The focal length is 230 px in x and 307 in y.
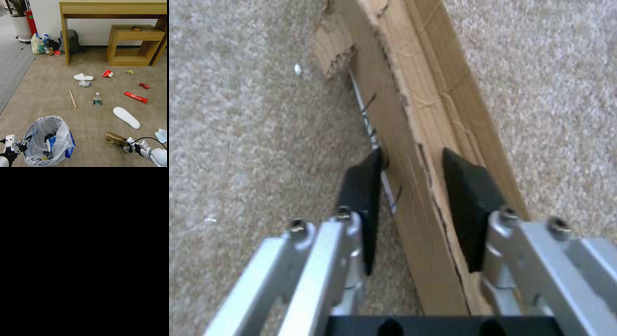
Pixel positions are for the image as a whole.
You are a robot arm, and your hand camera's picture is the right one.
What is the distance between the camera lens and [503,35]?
15.0 cm

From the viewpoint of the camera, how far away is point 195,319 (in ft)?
0.37

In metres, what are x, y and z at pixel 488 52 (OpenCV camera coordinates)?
(0.063, -0.057, 0.147)

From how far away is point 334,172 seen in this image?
12.9 cm

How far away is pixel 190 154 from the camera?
0.420ft

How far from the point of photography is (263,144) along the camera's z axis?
131 mm

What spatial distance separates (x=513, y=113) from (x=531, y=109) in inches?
0.47

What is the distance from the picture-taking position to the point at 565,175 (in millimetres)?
134

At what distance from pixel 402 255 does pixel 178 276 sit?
0.12 m

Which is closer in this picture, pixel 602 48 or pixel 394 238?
pixel 394 238

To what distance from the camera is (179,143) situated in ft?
0.42

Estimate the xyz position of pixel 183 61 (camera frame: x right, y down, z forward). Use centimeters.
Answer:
(-13.1, -5.0, 13.8)

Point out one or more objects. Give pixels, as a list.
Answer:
- strip (412, 141)

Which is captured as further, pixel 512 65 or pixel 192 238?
pixel 512 65

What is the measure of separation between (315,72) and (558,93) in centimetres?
15.6

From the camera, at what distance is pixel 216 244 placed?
0.12 meters
